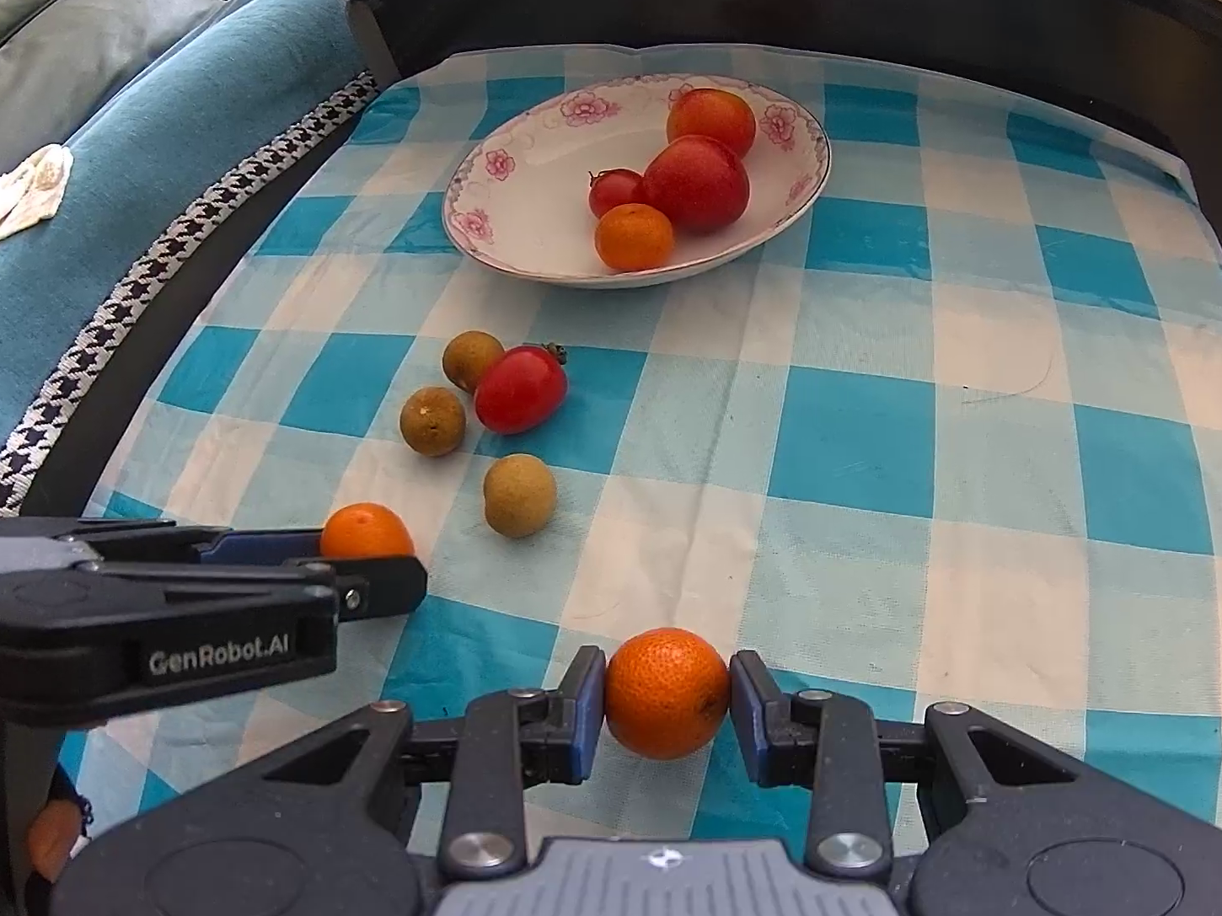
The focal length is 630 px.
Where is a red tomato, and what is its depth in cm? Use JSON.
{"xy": [520, 390], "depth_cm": 21.9}
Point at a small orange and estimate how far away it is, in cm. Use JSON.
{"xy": [632, 238], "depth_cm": 23.8}
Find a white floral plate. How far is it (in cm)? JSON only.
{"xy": [515, 204], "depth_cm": 28.8}
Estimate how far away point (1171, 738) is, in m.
0.141
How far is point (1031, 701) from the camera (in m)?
0.160
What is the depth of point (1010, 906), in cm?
4.4
